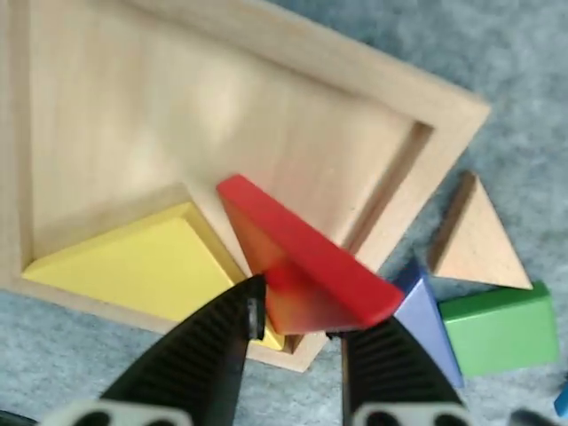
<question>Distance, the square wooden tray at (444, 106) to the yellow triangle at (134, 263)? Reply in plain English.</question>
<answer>The real-world distance between the square wooden tray at (444, 106) and the yellow triangle at (134, 263) is approximately 10.4 cm.</answer>
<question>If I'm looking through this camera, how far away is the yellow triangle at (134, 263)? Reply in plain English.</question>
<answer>The depth at the yellow triangle at (134, 263) is 13.1 cm.</answer>
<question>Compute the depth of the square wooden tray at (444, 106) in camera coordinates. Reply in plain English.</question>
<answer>Relative to the camera, the square wooden tray at (444, 106) sits at a depth of 9.7 cm.</answer>
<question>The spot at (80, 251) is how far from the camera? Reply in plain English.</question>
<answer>From the lens, the spot at (80, 251) is about 13.1 cm away.</answer>
